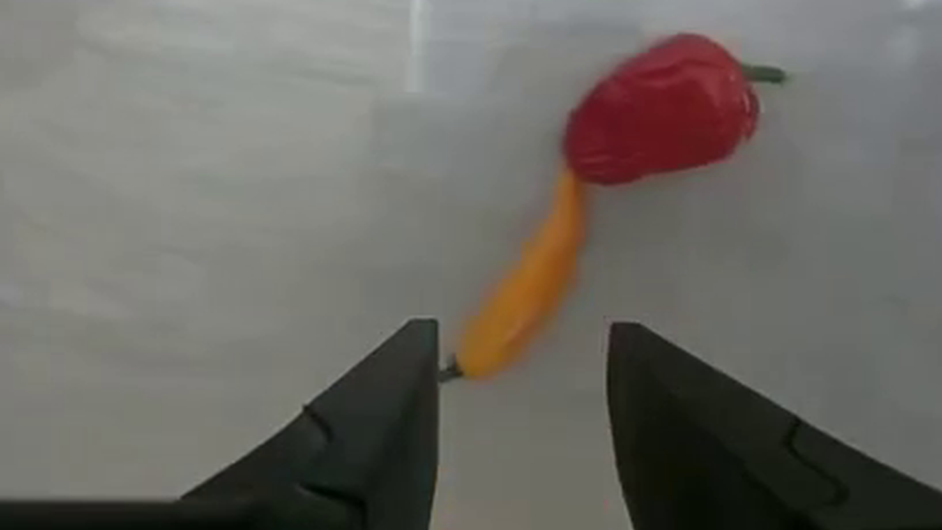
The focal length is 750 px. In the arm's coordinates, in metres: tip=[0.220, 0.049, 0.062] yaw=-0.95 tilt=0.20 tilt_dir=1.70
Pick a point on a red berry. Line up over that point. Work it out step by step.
Red berry: pixel (662, 109)
Going straight down, the gripper lands at: (553, 222)
Error right in the picture ~ 0.021 m
Error up in the picture ~ 0.028 m
Picture right, in the arm's axes = (cos(yaw), sin(yaw)) = (cos(-0.95), sin(-0.95)) = (0.582, -0.813)
Picture up, in the arm's axes = (-sin(yaw), cos(yaw)) = (0.813, 0.582)
Move = error right * picture right + error up * picture up = 0.021 * (0.582, -0.813) + 0.028 * (0.813, 0.582) = (0.035, -0.001) m
Goal = tip + move = (0.220, 0.049) + (0.035, -0.001) = (0.255, 0.048) m
Distance to move = sqrt(0.035**2 + (-0.001)**2) = 0.035 m
Already lined up (within 0.02 m)? 0.035 >= 0.02, so no
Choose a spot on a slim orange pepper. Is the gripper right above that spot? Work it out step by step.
Slim orange pepper: pixel (523, 298)
Going straight down, the gripper lands at: (553, 222)
Error right in the picture ~ -0.006 m
Error up in the picture ~ -0.018 m
Picture right, in the arm's axes = (cos(yaw), sin(yaw)) = (cos(-0.95), sin(-0.95)) = (0.582, -0.813)
Picture up, in the arm's axes = (-sin(yaw), cos(yaw)) = (0.813, 0.582)
Move = error right * picture right + error up * picture up = -0.006 * (0.582, -0.813) + (-0.018) * (0.813, 0.582) = (-0.018, -0.006) m
Goal = tip + move = (0.220, 0.049) + (-0.018, -0.006) = (0.202, 0.043) m
Distance to move = sqrt((-0.018)**2 + (-0.006)**2) = 0.019 m
Lined up (within 0.02 m)? 0.019 < 0.02, so yes
